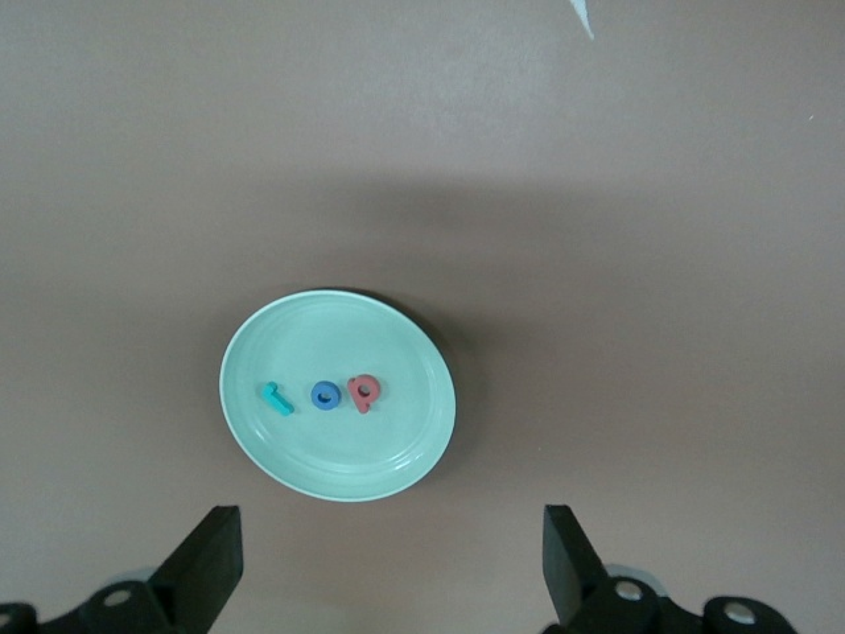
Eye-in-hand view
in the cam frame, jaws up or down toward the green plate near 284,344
up
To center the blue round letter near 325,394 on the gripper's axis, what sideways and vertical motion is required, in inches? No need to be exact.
3 left / 1 down
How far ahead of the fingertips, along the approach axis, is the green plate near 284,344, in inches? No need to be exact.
11
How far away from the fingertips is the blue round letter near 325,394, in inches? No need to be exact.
11
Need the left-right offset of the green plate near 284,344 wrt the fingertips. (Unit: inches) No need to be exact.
4 left
